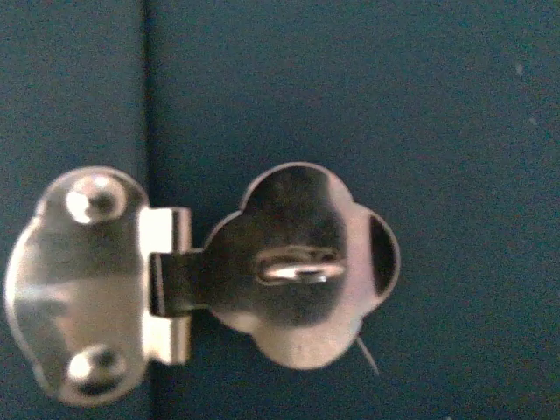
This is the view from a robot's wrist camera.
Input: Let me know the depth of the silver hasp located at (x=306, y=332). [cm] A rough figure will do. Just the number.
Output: 9
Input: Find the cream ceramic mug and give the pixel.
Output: Not visible
